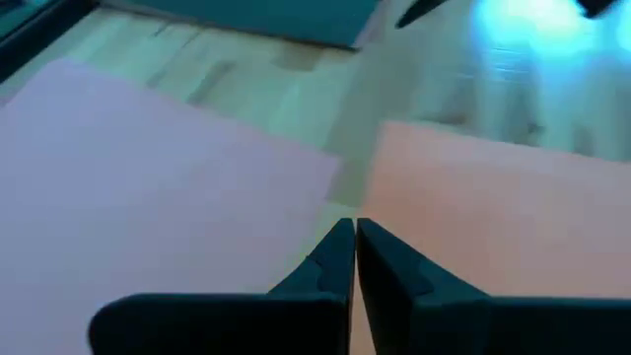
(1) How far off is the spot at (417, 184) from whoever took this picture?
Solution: 203 mm.
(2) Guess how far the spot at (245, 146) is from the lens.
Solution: 229 mm.
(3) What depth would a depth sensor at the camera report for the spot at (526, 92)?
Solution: 242 mm.
